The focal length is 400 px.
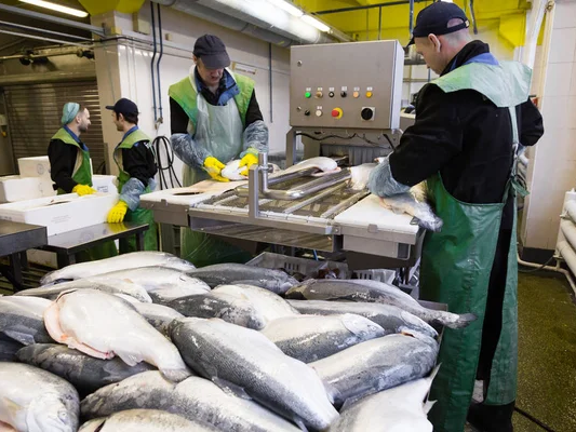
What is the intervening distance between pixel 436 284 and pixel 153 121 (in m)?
4.58

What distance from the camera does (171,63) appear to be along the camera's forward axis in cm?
549

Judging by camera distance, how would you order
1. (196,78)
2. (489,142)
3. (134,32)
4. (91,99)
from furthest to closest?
(91,99), (134,32), (196,78), (489,142)

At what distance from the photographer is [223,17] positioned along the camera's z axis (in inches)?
210

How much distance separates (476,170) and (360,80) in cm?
118

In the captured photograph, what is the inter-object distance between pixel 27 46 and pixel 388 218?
310 inches

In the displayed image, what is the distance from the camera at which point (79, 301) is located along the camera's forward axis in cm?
101

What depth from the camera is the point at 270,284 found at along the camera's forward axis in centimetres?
139

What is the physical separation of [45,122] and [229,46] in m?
3.27

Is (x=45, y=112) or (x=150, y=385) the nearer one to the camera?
(x=150, y=385)

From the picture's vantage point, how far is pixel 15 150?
23.9ft

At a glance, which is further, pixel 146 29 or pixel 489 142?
pixel 146 29

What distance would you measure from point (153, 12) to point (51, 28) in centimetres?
244

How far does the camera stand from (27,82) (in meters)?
6.34

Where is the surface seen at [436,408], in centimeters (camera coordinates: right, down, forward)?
(63, 82, 174)

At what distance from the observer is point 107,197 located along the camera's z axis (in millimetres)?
2979

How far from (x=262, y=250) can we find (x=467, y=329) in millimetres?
952

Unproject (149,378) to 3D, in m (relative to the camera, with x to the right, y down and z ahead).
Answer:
(-0.29, 0.35, 0.86)

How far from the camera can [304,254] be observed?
3.30 meters

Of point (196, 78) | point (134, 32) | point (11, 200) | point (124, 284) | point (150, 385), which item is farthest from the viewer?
point (134, 32)

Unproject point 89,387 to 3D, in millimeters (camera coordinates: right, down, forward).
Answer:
(-453, 390, 911)

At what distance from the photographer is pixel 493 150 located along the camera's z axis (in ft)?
5.23

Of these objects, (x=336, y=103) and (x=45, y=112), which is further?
(x=45, y=112)
